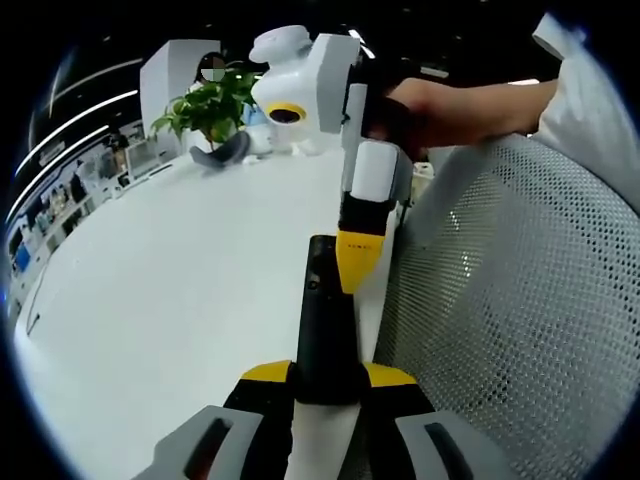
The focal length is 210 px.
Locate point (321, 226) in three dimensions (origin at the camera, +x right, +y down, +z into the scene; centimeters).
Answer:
(-1.1, -3.7, 24.7)

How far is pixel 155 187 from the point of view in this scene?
1.481 ft

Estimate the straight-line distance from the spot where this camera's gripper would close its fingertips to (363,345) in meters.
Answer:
0.027

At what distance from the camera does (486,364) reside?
0.079 m

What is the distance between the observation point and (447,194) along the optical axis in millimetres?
167

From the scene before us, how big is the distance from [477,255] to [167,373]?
9.39 inches

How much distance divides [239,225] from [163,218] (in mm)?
187

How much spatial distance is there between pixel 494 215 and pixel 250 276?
8.11 inches

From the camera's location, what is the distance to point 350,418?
0.321 ft

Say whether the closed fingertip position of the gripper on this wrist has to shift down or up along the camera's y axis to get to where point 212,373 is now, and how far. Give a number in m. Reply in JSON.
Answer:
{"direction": "down", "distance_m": 0.030}

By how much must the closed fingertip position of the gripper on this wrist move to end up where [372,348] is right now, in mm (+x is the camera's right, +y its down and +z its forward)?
(30, 10, 6)

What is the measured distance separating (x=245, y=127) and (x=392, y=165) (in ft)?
1.915

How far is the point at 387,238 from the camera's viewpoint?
0.750 feet

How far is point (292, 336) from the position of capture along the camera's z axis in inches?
5.58

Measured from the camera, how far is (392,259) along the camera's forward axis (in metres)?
0.220

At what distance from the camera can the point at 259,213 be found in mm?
274

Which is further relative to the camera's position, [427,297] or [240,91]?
[240,91]

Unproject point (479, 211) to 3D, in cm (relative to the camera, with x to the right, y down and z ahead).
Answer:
(10.9, -3.4, 12.5)

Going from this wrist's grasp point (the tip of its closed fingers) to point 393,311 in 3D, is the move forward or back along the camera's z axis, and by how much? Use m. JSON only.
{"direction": "forward", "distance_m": 0.051}

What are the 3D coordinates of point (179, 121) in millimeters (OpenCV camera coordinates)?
(-432, -389, 390)

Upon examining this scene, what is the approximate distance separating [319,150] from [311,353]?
566mm

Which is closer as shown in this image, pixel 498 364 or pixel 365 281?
pixel 498 364

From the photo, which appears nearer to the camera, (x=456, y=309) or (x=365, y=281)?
(x=456, y=309)

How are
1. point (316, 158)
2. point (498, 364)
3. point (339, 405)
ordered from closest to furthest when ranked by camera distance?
point (498, 364) < point (339, 405) < point (316, 158)

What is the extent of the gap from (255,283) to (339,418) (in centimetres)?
13.0

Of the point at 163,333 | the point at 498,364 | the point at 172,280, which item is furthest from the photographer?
the point at 172,280

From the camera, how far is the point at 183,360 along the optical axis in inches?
4.61
